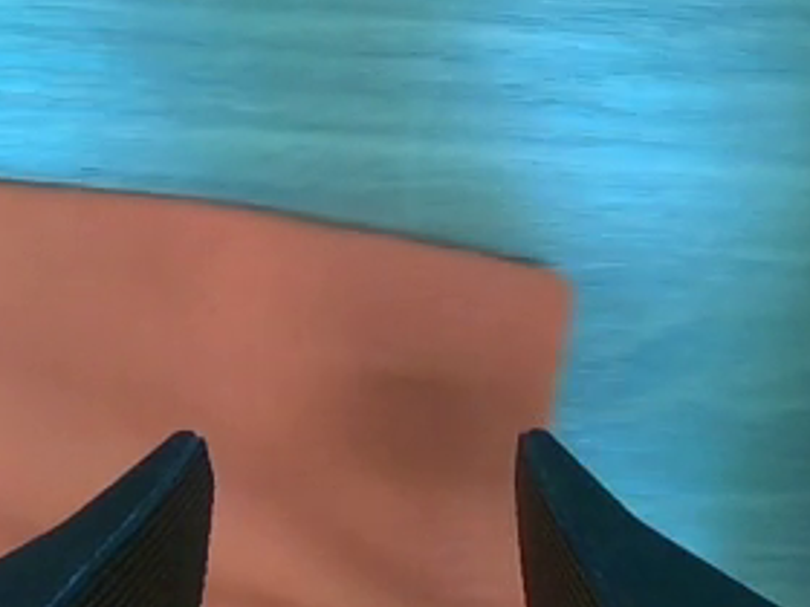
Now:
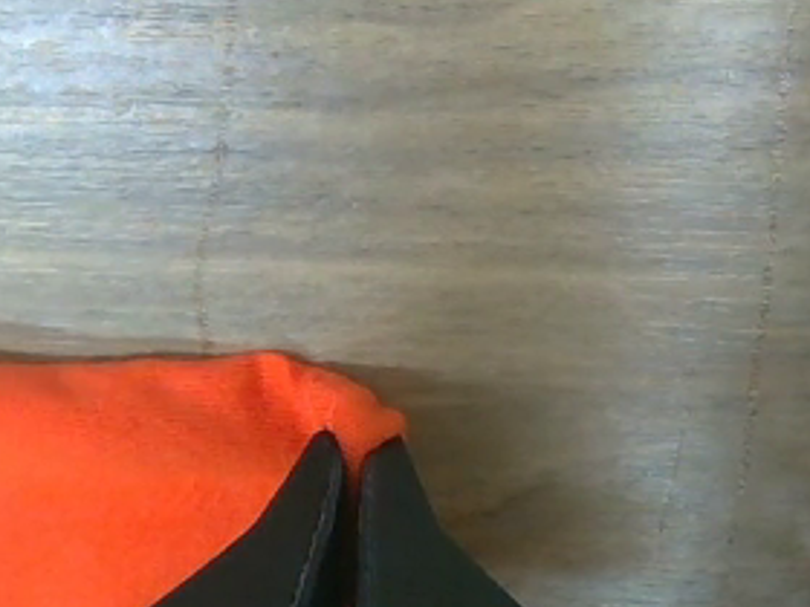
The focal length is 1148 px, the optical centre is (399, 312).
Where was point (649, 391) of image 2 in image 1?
[759, 257]
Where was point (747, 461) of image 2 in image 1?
out of view
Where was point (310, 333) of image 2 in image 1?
[499, 204]
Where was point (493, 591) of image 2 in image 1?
on the gripper
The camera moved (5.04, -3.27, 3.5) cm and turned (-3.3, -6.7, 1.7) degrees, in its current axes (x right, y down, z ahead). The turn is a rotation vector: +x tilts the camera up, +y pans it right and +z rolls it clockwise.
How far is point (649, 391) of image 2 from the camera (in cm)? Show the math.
Match in image 1: (759, 257)
Lens distortion: small
With the camera's turn undone = (759, 257) rotated by (3.3, 6.7, -1.7) degrees = (912, 173)
Parallax in x = 912 − 649 = 263 px
Pixels from centre = 912 − 399 = 513 px
Depth = (focal length × move right − pixels from centre × move ahead) / parallax = (1148 × 5.04 − 513 × 3.5) / 263 = (5785.92 − 1795.5) / 263 = 3990.42 / 263 = 15.2 cm
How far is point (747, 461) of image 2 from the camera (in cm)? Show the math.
Match in image 1: out of view, so can't triangulate
Estimated depth ≈ 15.1 cm
